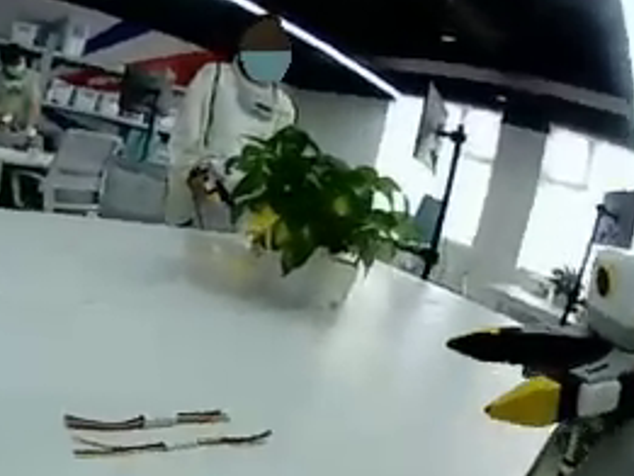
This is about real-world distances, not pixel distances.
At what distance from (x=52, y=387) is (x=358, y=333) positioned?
2.024 ft

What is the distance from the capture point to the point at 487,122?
5790mm

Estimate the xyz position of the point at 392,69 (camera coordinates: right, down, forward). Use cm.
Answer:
(102.4, -205.1, 609.8)

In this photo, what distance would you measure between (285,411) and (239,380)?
7.2cm

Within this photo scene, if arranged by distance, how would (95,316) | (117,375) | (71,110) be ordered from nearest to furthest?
(117,375), (95,316), (71,110)

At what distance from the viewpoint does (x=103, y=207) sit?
303.6 centimetres

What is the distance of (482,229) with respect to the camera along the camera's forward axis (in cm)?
556.4

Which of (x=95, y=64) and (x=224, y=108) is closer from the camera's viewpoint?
(x=224, y=108)

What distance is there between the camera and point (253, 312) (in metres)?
0.85

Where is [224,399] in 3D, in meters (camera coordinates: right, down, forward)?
(-0.089, 0.162, 0.492)

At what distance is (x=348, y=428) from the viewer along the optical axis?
20.51 inches

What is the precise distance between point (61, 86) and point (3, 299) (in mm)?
5456

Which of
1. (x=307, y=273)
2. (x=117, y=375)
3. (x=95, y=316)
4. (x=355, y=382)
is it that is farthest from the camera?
(x=307, y=273)

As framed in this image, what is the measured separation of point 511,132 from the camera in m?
5.63

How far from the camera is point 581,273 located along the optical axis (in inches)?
112.45

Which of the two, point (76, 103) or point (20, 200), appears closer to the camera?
point (20, 200)

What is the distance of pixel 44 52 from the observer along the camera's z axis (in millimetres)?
4977

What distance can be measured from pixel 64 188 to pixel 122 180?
391 mm

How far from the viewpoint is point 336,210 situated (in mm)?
913

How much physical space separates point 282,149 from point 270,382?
55.1 centimetres

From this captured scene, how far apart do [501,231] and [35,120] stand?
4.80 m

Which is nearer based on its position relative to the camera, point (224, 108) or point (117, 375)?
point (117, 375)

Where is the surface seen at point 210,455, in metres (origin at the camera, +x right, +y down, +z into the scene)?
(-0.080, 0.175, 0.383)
